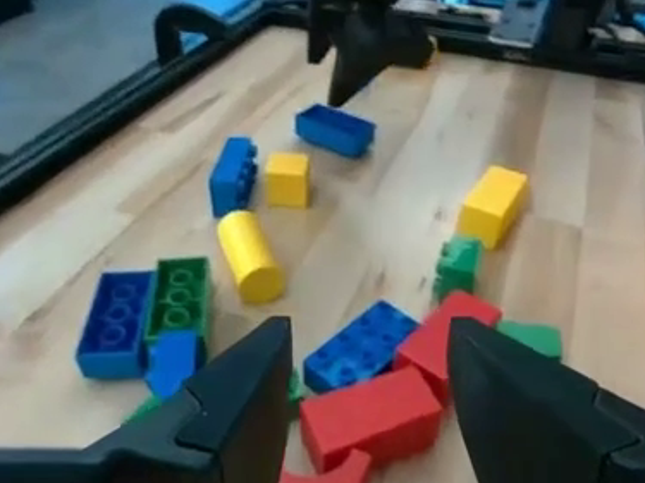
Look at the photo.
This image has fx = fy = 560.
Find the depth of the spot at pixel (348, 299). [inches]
13.9 inches

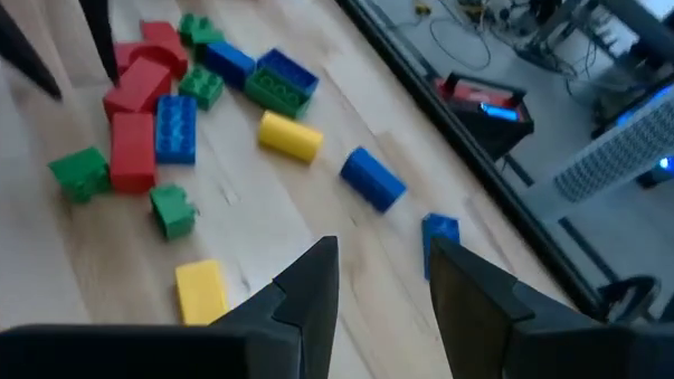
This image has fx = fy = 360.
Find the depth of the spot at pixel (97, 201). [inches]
11.4 inches

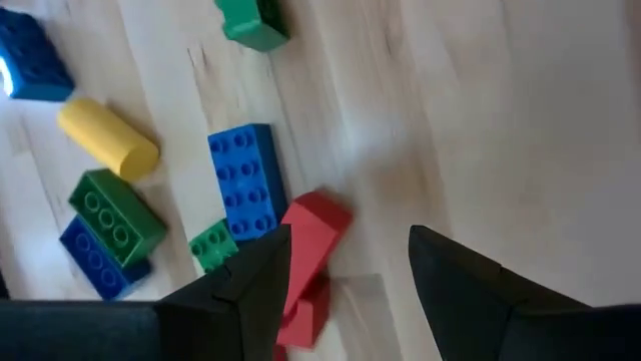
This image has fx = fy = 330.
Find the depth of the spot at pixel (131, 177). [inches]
8.5 inches

